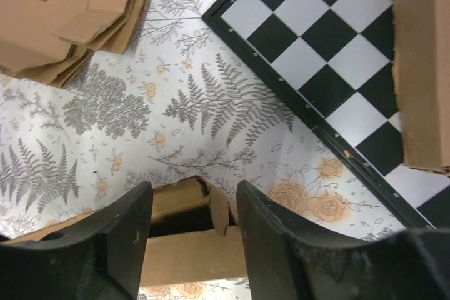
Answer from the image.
**Estimate how much forward motion is left before the fingertips come level with the chequered board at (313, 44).**
16 cm.

**Compute the lateral displacement of the box at (425, 62) from the center of the fingertips.**
Right: 17 cm.

**How much do the fingers need to go left or right to get in line with the chequered board?**
Right: 11 cm.

**How far ahead of the fingertips, along the gripper's axis, is the box at (425, 62)?**
9 cm.

